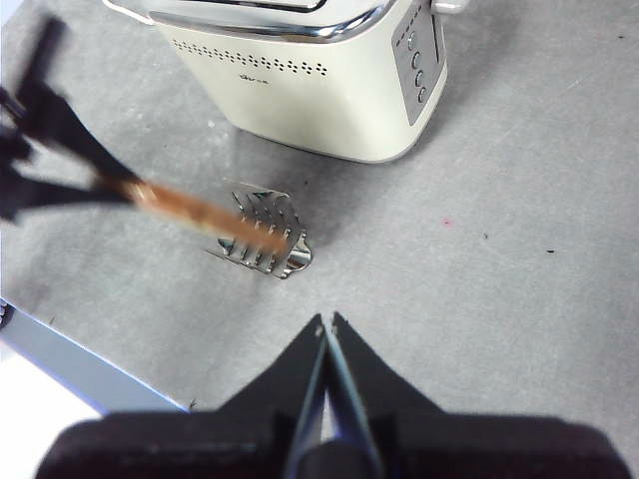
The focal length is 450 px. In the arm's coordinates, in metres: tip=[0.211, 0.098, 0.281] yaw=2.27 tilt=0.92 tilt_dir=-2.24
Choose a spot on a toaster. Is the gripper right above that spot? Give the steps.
Toaster: at (309, 81)
Going straight down, the gripper lands at: (415, 445)
Gap right in the image ≈ -0.051 m
Gap up in the image ≈ 0.261 m
Image right, in the arm's axes = (cos(yaw), sin(yaw)) = (cos(2.27), sin(2.27)) = (-0.644, 0.765)
Image up, in the arm's axes = (-sin(yaw), cos(yaw)) = (-0.765, -0.644)
Move = gap right × image right + gap up × image up = -0.051 × (-0.644, 0.765) + 0.261 × (-0.765, -0.644) = (-0.167, -0.207) m
New position = tip + move = (0.211, 0.098) + (-0.167, -0.207) = (0.044, -0.109) m
Distance to move = √((-0.167)² + (-0.207)²) = 0.266 m
Lined up (within 0.02 m)? 0.266 ≥ 0.02, so no
